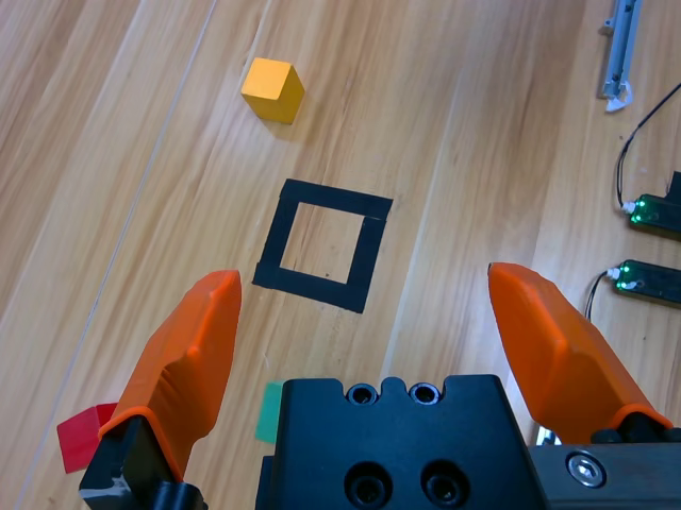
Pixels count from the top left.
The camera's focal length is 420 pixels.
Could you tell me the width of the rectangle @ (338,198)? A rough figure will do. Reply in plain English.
The span of the rectangle @ (338,198) from edge to edge is 101 millimetres.
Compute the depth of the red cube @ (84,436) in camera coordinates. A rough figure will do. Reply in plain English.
From the viewpoint of this photo, the red cube @ (84,436) is 331 millimetres away.
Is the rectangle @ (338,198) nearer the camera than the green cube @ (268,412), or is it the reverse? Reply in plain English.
Of the rectangle @ (338,198) and the green cube @ (268,412), the camera is closer to the green cube.
